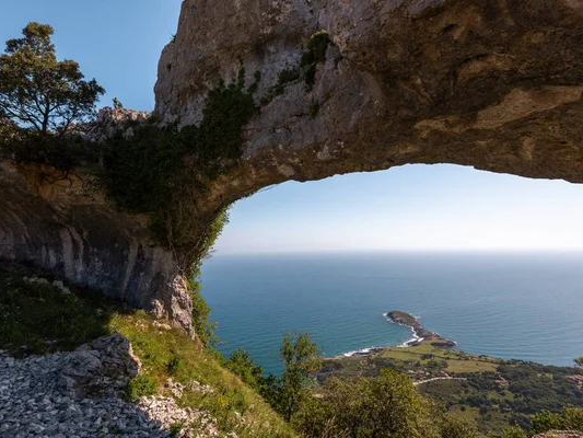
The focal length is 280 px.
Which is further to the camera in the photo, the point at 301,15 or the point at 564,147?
the point at 301,15

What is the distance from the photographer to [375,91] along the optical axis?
7958 mm

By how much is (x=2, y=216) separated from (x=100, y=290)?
726 centimetres

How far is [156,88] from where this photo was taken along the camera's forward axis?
16.8 meters

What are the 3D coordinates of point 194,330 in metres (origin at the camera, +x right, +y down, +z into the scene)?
(-5.88, 6.65, 16.42)

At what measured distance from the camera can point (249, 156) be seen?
39.4 ft

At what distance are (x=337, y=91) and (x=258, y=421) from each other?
38.3ft

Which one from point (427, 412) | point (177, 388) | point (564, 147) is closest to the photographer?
point (564, 147)

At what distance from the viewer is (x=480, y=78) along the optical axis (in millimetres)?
6456

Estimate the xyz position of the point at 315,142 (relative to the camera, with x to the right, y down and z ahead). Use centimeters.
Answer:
(85, -279, 1020)

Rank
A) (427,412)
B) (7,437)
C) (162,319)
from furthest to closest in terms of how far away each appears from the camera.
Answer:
(427,412) → (162,319) → (7,437)

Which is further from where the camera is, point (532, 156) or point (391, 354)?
point (391, 354)

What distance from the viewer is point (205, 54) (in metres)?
13.7

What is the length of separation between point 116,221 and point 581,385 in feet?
327

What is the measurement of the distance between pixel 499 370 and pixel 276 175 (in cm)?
8665

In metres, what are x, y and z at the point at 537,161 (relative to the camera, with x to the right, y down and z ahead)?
(7.37, -1.73, 8.64)

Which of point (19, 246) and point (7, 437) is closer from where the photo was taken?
point (7, 437)

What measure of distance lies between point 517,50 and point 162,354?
45.2ft

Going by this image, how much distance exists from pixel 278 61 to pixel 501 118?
8854mm

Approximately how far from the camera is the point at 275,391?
20.4 meters

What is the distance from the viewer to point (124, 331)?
1098 centimetres

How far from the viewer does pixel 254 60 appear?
12872 millimetres

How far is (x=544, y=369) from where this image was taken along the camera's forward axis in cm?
7160
